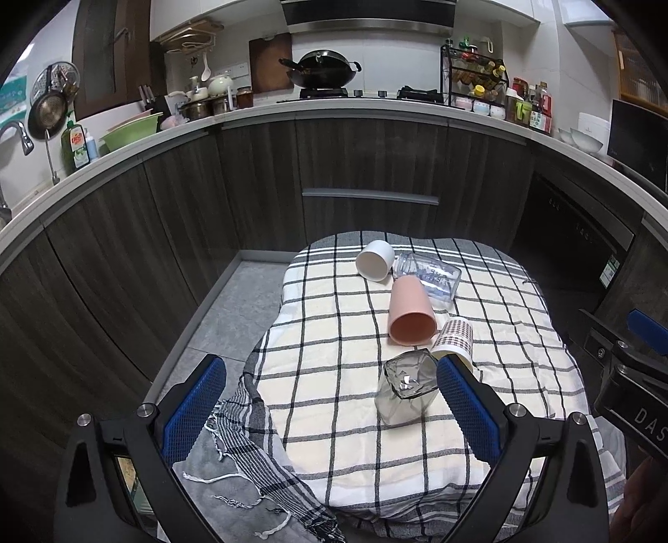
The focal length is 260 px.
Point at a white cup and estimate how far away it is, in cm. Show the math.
Position in the image: (374, 262)
Opposite edges: (366, 278), (384, 241)
Apparent size = sqrt((384 - 366)**2 + (278 - 241)**2) = 41 px
True size ~ 8.5 cm
Distance = focal length * true size / apparent size = 260 * 8.5 / 41 = 53.9 cm
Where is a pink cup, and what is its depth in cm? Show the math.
Position in the image: (416, 306)
Opposite edges: (389, 310), (433, 310)
Apparent size = 433 - 389 = 44 px
True size ~ 6.7 cm
Distance = focal length * true size / apparent size = 260 * 6.7 / 44 = 39.6 cm
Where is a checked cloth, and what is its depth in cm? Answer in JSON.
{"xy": [407, 481], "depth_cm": 23.2}
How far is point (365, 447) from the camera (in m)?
0.273
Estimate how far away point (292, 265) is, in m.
0.569
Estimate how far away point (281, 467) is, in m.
0.223
